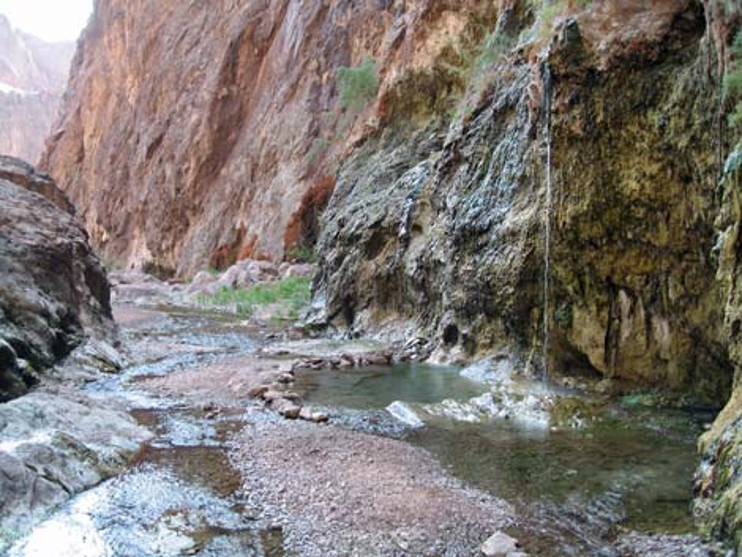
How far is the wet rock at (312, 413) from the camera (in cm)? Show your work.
Endpoints: (299, 412), (329, 417)
Actual span ≈ 33.0 cm
Span in the image = √((329 − 299)² + (417 − 412)²) = 30 px
Focal length ≈ 640 px
Depth = focal length × actual span ÷ span in the image = 640 × 33.0 ÷ 30 = 704.0 cm
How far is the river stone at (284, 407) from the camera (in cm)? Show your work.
Endpoints: (270, 405), (300, 412)
Actual span ≈ 34.7 cm
Span in the image = √((300 − 270)² + (412 − 405)²) = 31 px
Depth = focal length × actual span ÷ span in the image = 640 × 34.7 ÷ 31 = 716.4 cm
